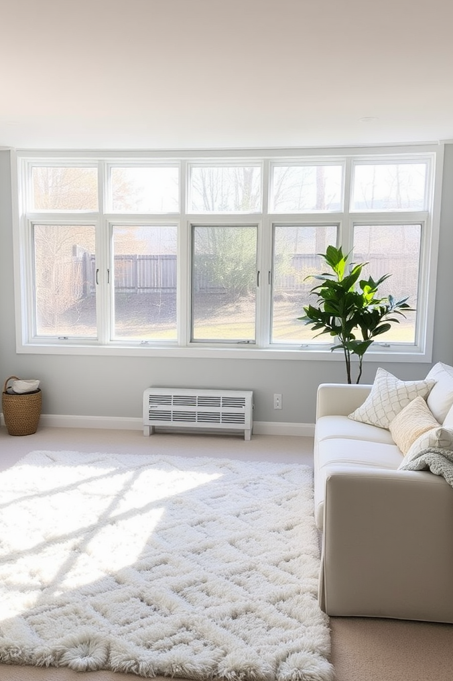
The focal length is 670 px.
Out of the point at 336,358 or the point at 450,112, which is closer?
the point at 450,112

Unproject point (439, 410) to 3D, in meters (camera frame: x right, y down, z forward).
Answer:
(1.22, 0.41, 3.89)

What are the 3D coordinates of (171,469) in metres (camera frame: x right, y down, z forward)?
(-0.40, 0.93, 4.80)

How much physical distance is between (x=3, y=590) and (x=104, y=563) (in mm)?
513

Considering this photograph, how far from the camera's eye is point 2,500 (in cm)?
411

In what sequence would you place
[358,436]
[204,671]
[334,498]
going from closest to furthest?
1. [204,671]
2. [334,498]
3. [358,436]

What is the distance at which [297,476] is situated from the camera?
15.3 feet

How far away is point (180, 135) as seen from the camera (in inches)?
203

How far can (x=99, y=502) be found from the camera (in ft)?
13.5

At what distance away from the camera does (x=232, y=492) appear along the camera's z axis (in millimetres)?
4316

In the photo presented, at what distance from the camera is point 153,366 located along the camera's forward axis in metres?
5.93

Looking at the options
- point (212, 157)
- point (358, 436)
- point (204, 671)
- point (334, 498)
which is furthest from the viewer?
point (212, 157)

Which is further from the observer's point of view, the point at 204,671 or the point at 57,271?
the point at 57,271

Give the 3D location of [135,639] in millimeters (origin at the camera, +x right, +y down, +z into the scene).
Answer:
(-357, 1173, 2580)

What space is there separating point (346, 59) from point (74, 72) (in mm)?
1358

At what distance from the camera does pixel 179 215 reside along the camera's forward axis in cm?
585

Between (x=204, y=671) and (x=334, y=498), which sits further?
(x=334, y=498)

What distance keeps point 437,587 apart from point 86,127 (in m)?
3.83

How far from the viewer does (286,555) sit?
3.38 meters

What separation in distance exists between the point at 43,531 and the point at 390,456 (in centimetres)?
195

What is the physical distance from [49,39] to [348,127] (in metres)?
2.57

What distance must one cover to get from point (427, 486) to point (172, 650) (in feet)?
3.99

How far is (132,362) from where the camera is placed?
5.94 m
